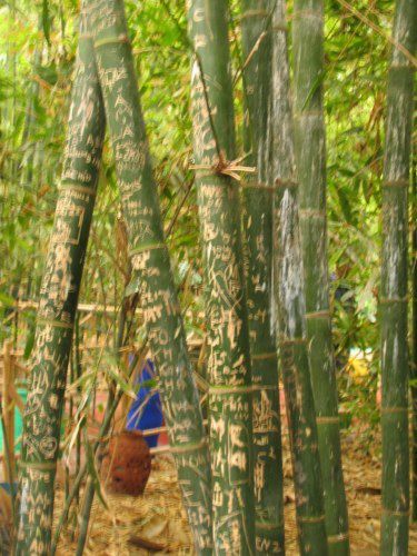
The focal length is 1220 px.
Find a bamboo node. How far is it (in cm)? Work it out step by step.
Location: (230, 389)
Edge pixels: (208, 390), (251, 388)
Size in the image = sqrt((251 - 208)^2 + (390 - 388)^2) = 43 px
Real size ≈ 10.7 cm
Depth = focal length * real size / size in the image = 1220 * 10.7 / 43 = 303.6 cm
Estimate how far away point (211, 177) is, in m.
3.004
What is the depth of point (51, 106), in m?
4.014
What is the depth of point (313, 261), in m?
3.614
